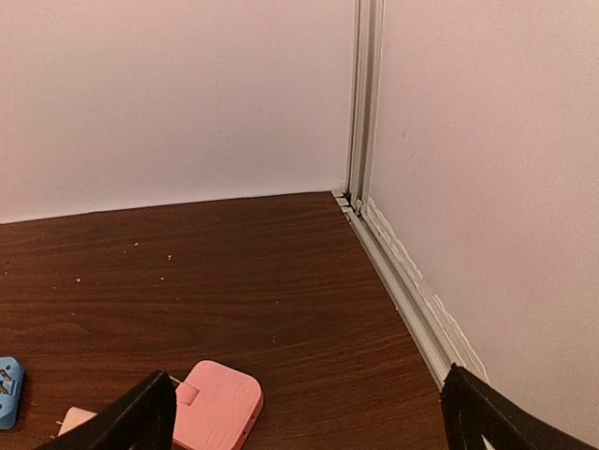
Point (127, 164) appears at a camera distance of 16.6 inches.
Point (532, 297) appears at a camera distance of 7.3 inches.
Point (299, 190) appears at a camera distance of 19.8 inches.
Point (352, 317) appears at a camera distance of 10.5 inches.
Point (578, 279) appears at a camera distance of 5.7 inches.
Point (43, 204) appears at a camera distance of 16.3 inches.
